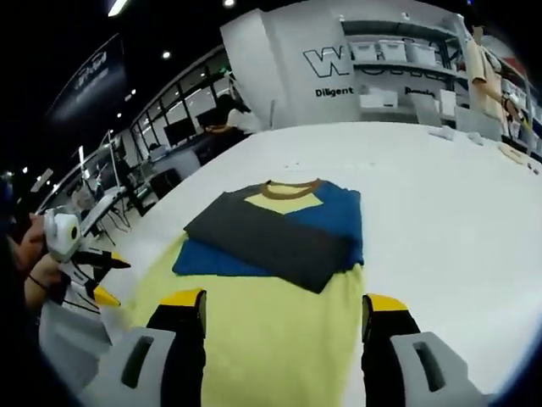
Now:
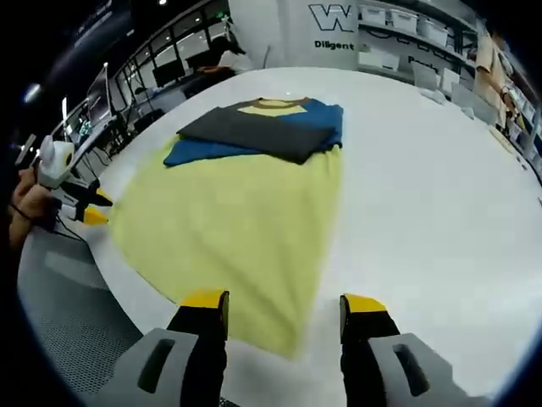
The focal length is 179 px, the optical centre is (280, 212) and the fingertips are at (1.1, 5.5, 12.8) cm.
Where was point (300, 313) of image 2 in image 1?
out of view
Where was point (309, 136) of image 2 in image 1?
[326, 250]
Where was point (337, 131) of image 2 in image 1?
[357, 240]
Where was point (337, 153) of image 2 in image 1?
[358, 275]
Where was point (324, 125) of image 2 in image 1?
[341, 231]
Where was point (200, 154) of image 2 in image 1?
[209, 266]
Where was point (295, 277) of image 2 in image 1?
out of view
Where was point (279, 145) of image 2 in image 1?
[293, 265]
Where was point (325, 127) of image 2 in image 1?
[343, 234]
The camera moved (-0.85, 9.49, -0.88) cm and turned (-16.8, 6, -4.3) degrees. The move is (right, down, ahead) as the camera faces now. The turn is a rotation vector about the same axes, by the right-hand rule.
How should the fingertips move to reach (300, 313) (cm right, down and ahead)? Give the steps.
Same point in image 1: out of view, so can't triangulate
Depth by eye ≈ 11.5 cm
Right of the camera ≈ 1.4 cm
Down from the camera ≈ 7.4 cm
Offset = (right, down, depth) − fingertips = (1.4, 7.4, 11.5) − (1.1, 5.5, 12.8) = (0.3, 1.9, -1.3) cm
Between the fingers? no
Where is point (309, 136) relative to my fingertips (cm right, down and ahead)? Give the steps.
Same point in image 1: (326, 250)
Lens distortion: too large to triangulate
Depth by eye ≈ 24.4 cm
Right of the camera ≈ 4.2 cm
Down from the camera ≈ -11.2 cm
Offset = (right, down, depth) − fingertips = (4.2, -11.2, 24.4) − (1.1, 5.5, 12.8) = (3.1, -16.7, 11.6) cm
Between the fingers? no
